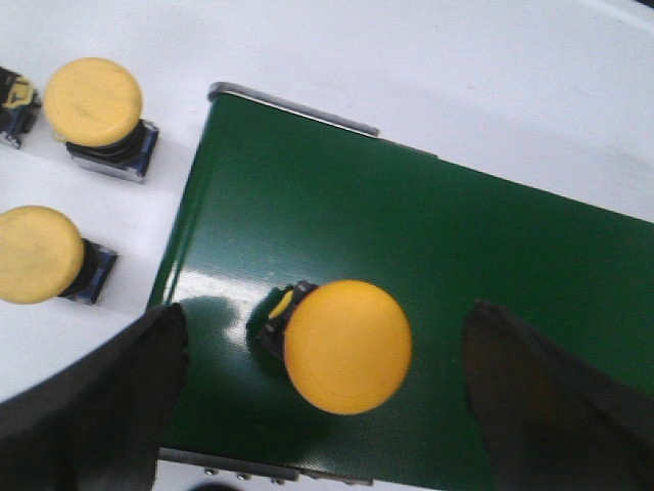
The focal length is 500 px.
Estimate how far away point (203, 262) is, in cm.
21.2
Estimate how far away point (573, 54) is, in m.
0.364
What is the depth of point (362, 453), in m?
0.214
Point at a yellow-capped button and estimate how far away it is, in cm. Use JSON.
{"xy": [42, 244], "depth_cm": 19.4}
